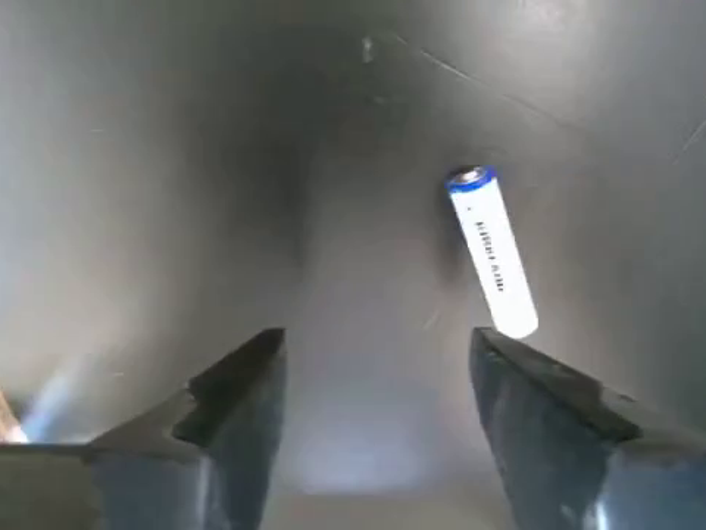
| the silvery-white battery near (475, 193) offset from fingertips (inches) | right 0.9, up 1.3, forward 0.4 |
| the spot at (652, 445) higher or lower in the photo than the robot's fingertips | lower |
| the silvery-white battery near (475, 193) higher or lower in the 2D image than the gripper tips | higher |
